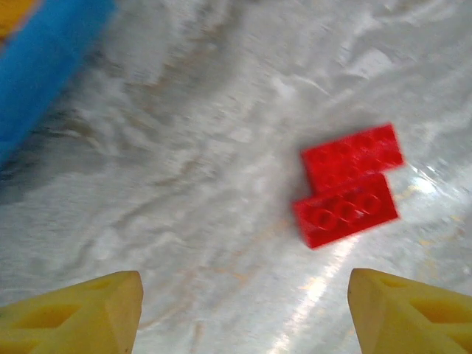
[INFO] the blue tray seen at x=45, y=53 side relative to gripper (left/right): left
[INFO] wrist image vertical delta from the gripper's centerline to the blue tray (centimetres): up: 6.5
